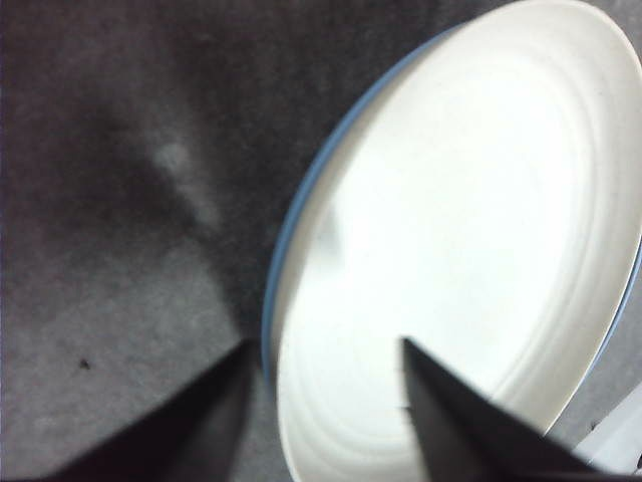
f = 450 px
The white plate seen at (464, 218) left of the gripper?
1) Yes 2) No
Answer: 2
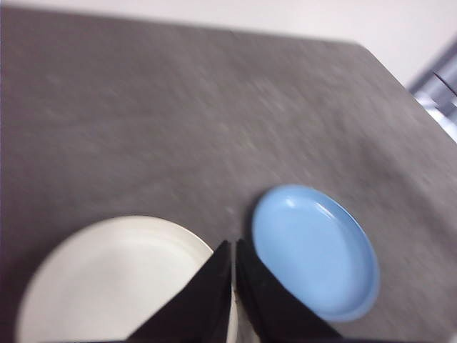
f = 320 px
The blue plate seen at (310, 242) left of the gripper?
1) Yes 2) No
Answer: 2
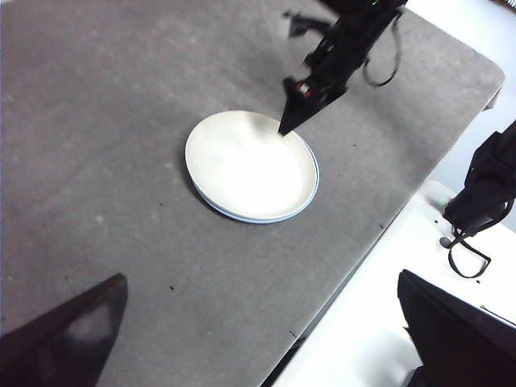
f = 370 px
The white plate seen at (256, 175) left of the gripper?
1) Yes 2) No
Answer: 1
